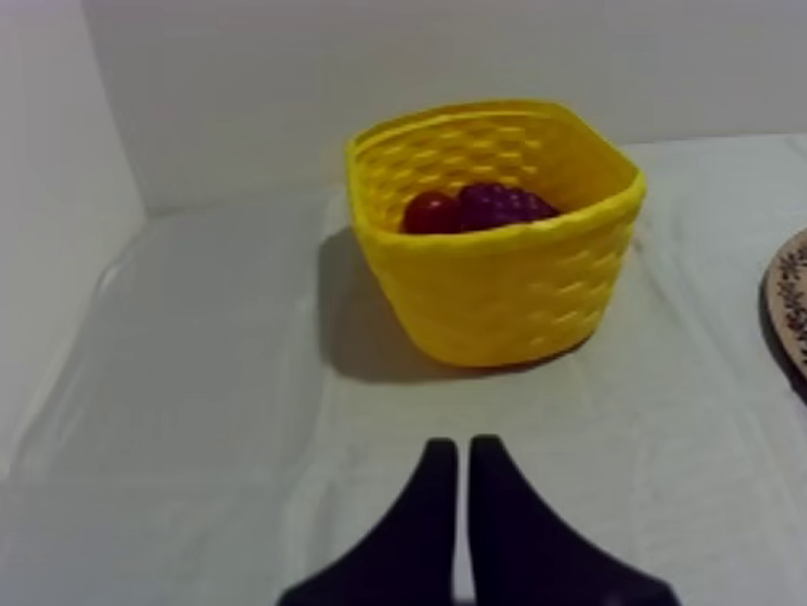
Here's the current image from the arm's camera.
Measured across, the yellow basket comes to 168 millimetres.
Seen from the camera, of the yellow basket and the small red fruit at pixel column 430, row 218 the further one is the small red fruit.
